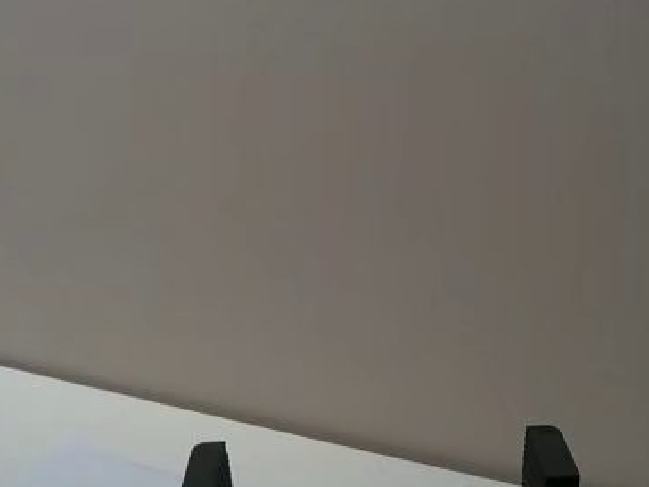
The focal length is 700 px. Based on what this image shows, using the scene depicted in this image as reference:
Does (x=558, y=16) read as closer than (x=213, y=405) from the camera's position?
Yes

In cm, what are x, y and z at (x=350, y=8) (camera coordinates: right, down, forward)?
(1.5, -12.9, 39.2)

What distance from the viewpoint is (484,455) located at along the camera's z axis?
453 mm

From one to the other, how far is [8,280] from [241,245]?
21.9 centimetres

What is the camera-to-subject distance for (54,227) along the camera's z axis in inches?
20.82

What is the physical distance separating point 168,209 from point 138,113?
0.216 feet

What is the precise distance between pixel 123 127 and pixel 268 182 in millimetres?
109

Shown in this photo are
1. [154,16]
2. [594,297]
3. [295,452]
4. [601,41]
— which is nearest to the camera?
[601,41]

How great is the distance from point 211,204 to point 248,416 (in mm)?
163

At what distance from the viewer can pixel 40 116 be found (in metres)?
0.500

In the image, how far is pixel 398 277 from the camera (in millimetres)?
434

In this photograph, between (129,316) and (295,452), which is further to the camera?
(129,316)

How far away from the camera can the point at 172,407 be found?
0.538 m

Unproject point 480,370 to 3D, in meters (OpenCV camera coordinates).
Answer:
(0.098, 0.080, 0.433)

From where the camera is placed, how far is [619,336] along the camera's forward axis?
0.391 m

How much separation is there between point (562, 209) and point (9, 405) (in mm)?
423

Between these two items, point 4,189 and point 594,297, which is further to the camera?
point 4,189

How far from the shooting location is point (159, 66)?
1.475ft

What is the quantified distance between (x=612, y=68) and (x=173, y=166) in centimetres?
27.5

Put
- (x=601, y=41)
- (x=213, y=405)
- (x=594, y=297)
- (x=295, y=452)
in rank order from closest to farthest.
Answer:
(x=601, y=41) < (x=594, y=297) < (x=295, y=452) < (x=213, y=405)

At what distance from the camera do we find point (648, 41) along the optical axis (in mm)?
339

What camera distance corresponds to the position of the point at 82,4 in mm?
457

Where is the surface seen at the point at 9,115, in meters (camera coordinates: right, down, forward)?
(-0.221, -0.090, 0.509)
